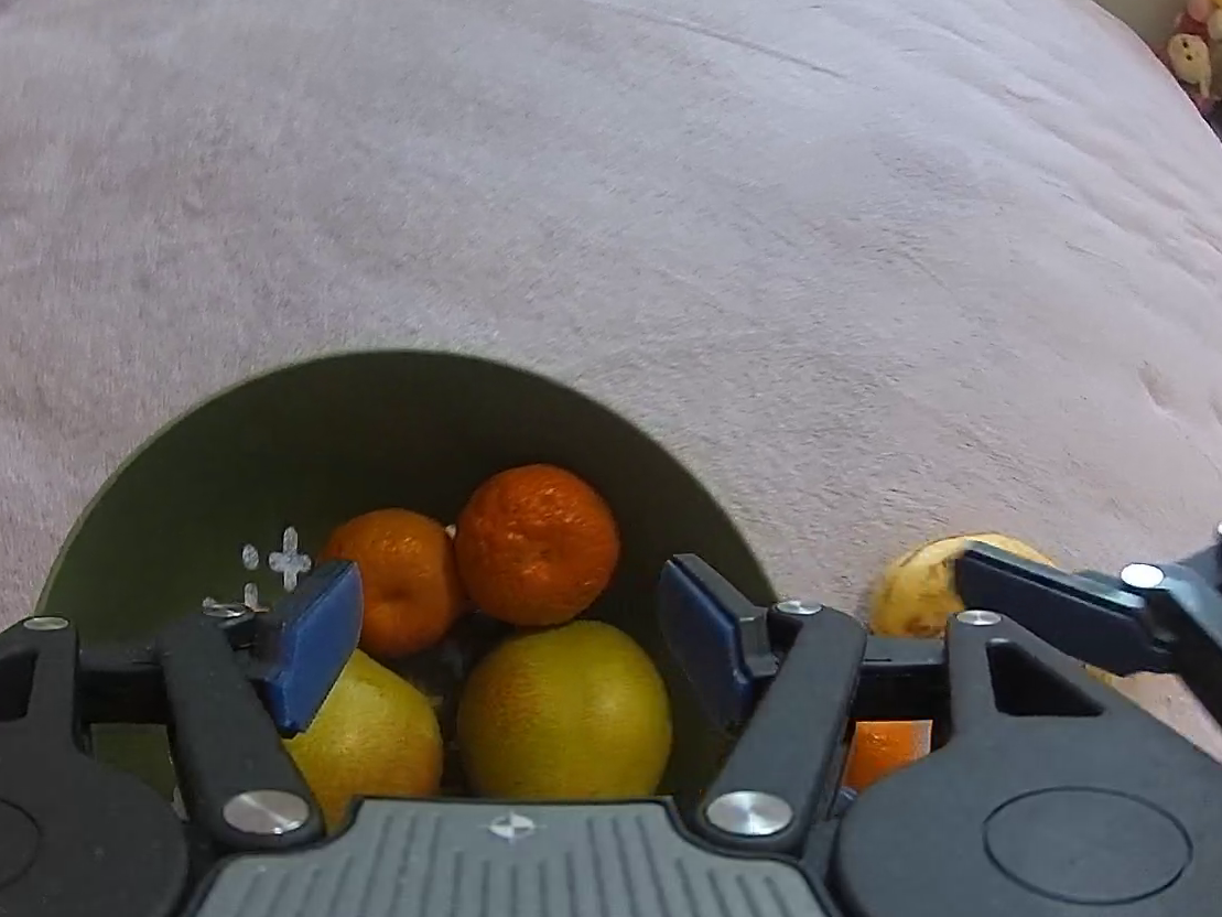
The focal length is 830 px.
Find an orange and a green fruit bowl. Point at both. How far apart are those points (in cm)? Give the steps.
Orange: pixel (539, 545), depth: about 22.1 cm
Green fruit bowl: pixel (227, 505), depth: about 22.3 cm
Offset across the image: about 8.9 cm
Depth offset = 22.3 - 22.1 = 0.2 cm
Distance = sqrt(offset across the image^2 + depth offset^2) = sqrt(8.9^2 + 0.2^2) = 8.9 cm
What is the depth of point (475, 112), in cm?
41.6
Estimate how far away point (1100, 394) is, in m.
0.425
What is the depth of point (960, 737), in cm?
6.6
